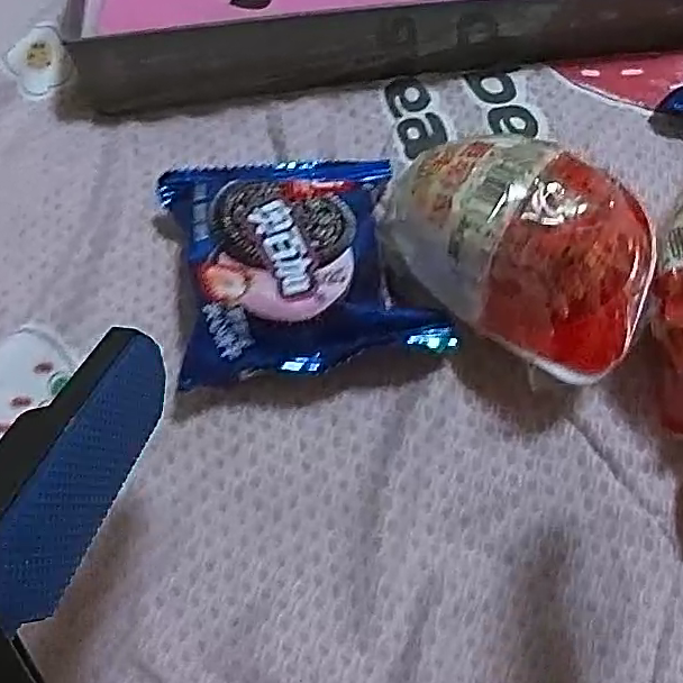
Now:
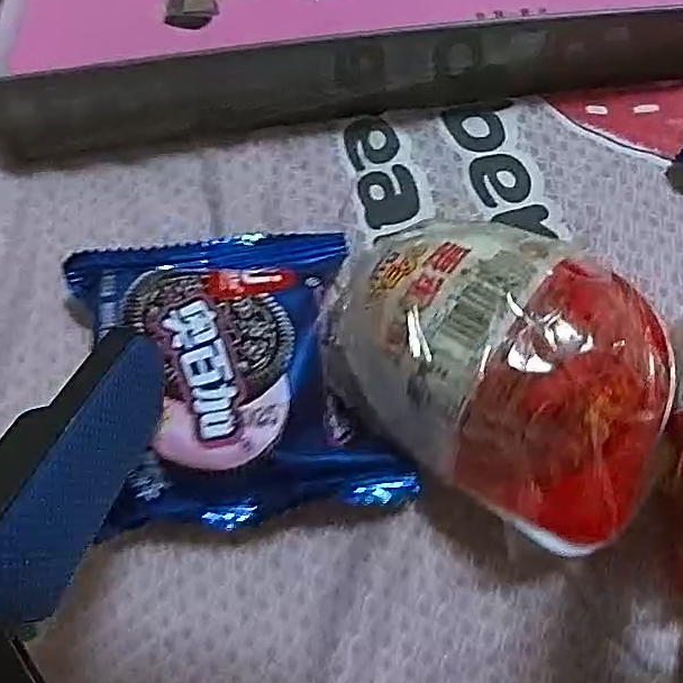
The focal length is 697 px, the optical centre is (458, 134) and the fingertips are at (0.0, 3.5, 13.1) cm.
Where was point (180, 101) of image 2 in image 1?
[248, 60]
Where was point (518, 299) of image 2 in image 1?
[532, 171]
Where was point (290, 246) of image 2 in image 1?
[345, 169]
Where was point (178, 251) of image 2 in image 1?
[254, 170]
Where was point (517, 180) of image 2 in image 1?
[526, 124]
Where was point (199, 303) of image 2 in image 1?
[277, 202]
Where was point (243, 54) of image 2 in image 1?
[304, 18]
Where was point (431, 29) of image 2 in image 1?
[455, 1]
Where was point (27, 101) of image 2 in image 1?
[120, 57]
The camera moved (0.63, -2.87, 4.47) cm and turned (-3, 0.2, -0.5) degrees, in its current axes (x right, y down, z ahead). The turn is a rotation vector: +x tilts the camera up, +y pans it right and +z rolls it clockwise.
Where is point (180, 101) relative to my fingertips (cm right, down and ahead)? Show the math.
In image 1: (248, 60)
Lens distortion: large, but it mostly cancels out here
Without the rotation = (248, 60) rotated by (3, -0.2, 0.5) degrees = (245, 21)
Parallax in y = 21 - 101 = -80 px
Pixels from centre = 21 - 134 = -113 px
Depth = (focal length * move down - pixels from centre * move ahead) / parallax = (697 * (-2.87) - (-113) * 4.47) / (-80) = (-2000.39 - (-505.11)) / (-80) = -1495.28 / (-80) = 18.7 cm
Right of the camera ~ -8.0 cm
Down from the camera ~ -0.9 cm
From the fingertips = (right, down, depth) - fingertips = (-8.0, -0.9, 18.7) - (0.0, 3.5, 13.1) = (-8.0, -4.4, 5.6) cm
Between the fingers? no
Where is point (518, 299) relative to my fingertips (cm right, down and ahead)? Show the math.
In image 1: (532, 171)
Lens distortion: small
Without the rotation = (532, 171) rotated by (3, -0.2, 0.5) degrees = (529, 135)
Parallax in y = 135 - 299 = -164 px
Pixels from centre = 135 - 134 = 1 px
Depth = (focal length * move down - pixels from centre * move ahead) / parallax = (697 * (-2.87) - 1 * 4.47) / (-164) = (-2000.39 - 4.47) / (-164) = -2004.86 / (-164) = 12.2 cm
Right of the camera = (x - centre x) * depth / focal length = (518 - 458) * 12.2 / 697 = 1.1 cm
Down from the camera = (y - centre y) * depth / focal length = (299 - 134) * 12.2 / 697 = 2.9 cm
From the fingertips = (right, down, depth) - fingertips = (1.1, 2.9, 12.2) - (0.0, 3.5, 13.1) = (1.1, -0.6, -0.9) cm
Between the fingers? yes
